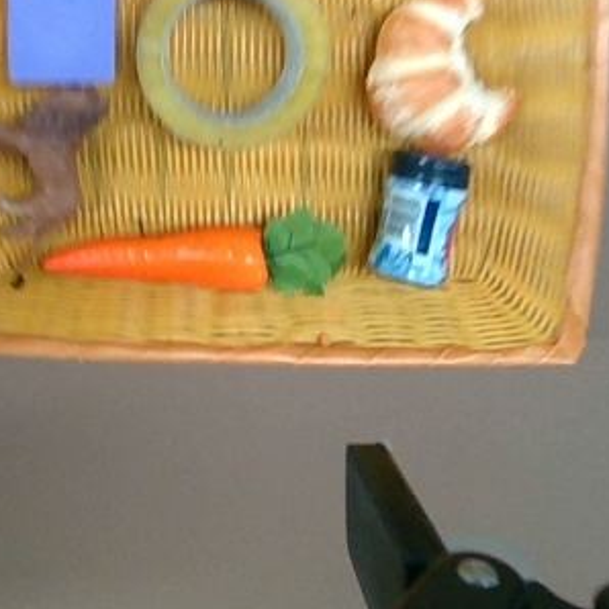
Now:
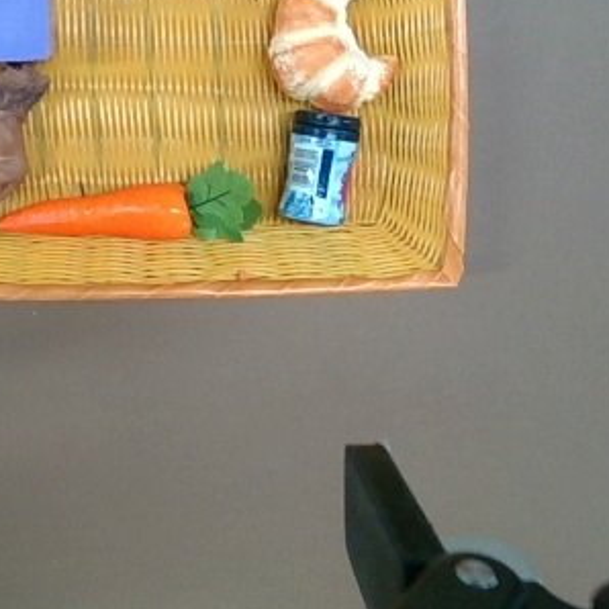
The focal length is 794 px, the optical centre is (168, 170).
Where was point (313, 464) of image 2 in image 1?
hidden
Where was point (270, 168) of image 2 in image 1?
[358, 210]
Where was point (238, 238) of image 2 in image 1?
[318, 291]
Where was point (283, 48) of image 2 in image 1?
[386, 78]
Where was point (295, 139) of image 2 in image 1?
[392, 184]
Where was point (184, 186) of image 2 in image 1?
[261, 231]
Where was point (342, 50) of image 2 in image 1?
[457, 84]
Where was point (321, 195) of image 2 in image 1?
[422, 251]
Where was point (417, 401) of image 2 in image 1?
[508, 478]
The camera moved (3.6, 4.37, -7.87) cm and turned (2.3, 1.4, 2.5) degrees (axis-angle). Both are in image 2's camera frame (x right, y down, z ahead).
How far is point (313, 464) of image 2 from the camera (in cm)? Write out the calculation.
Match in image 1: hidden, so can't triangulate
Estimated depth ~ 62.5 cm
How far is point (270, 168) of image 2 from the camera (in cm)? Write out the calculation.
Match in image 1: (358, 210)
Lens distortion: small
Without the rotation = (358, 210) rotated by (-2.3, -1.4, -2.5) degrees = (340, 234)
Disparity in x = 340 - 270 = 70 px
Pixels from centre = 340 - 168 = 172 px
Depth = (focal length * move right - pixels from centre * move ahead) / disparity = (794 * 3.6 - 172 * (-7.87)) / 70 = (2858.4 - (-1353.64)) / 70 = 4212.04 / 70 = 60.2 cm
